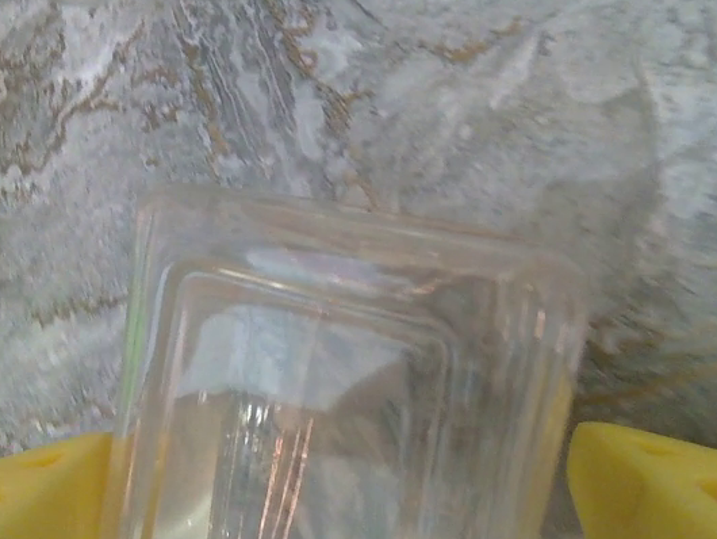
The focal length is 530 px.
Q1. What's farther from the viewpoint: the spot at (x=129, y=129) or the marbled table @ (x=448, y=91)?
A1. It would be the spot at (x=129, y=129).

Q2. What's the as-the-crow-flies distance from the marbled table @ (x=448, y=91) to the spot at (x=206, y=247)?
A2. I get 6.6 centimeters.

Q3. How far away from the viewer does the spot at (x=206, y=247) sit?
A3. Somewhere near 12.6 centimeters.

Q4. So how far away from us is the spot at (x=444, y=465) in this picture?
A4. About 11.0 centimeters from the camera.

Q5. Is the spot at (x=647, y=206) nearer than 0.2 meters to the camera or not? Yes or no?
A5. Yes.

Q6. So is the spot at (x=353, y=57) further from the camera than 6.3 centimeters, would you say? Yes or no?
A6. Yes.

